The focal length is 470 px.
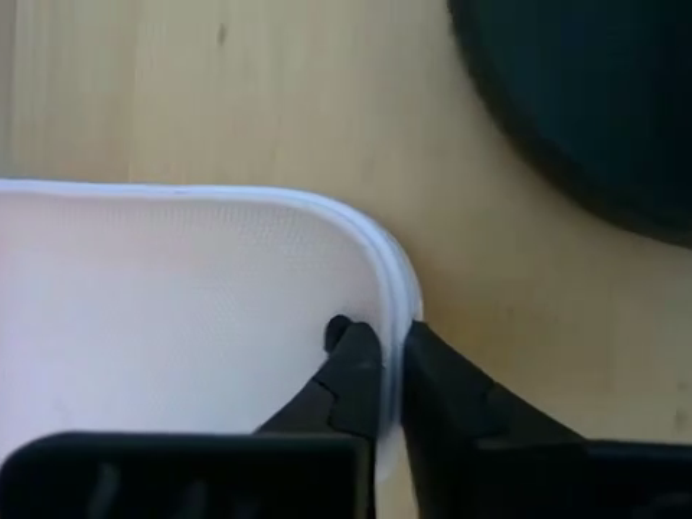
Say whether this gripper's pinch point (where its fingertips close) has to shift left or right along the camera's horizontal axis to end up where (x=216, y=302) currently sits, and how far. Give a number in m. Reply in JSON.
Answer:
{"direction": "left", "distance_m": 0.043}

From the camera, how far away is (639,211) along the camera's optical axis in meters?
0.105

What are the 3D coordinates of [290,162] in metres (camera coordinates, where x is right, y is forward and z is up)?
(-0.015, 0.129, 0.027)

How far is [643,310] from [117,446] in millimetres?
118

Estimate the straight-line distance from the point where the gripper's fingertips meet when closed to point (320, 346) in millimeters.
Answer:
20

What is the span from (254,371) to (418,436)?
6.6 cm

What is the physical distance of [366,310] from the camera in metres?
0.117

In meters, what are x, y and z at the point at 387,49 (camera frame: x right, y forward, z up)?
(0.011, 0.122, 0.055)

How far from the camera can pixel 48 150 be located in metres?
0.146

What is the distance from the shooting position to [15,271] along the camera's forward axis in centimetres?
14.1

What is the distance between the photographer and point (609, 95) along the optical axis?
104 millimetres

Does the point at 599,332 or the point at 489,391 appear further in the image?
the point at 599,332

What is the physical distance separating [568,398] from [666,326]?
2.8 centimetres

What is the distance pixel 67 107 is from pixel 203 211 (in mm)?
63

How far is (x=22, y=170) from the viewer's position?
14.8cm

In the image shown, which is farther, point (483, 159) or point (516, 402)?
point (483, 159)

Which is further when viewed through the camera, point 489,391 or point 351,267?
point 351,267

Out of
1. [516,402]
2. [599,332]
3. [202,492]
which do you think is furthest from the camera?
[599,332]

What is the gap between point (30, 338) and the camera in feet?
0.469

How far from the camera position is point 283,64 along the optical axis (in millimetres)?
128

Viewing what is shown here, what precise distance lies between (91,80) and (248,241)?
0.246 ft

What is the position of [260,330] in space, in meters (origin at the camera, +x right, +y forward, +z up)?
(-0.024, 0.127, -0.020)

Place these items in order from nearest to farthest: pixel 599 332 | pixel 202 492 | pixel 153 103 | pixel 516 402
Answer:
pixel 202 492 < pixel 516 402 < pixel 599 332 < pixel 153 103

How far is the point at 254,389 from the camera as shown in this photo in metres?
0.129

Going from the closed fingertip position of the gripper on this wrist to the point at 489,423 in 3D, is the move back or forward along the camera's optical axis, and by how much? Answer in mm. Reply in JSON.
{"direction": "back", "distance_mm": 48}

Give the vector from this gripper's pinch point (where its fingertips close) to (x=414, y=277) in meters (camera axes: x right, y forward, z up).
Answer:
(0.010, 0.010, 0.016)

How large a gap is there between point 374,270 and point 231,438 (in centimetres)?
8.1
